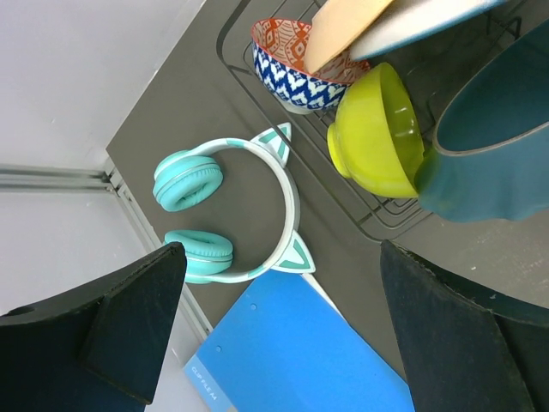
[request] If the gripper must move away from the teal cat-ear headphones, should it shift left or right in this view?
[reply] right
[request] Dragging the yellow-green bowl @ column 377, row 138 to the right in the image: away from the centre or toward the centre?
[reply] away from the centre
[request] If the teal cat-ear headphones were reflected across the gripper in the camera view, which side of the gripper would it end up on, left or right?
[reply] right
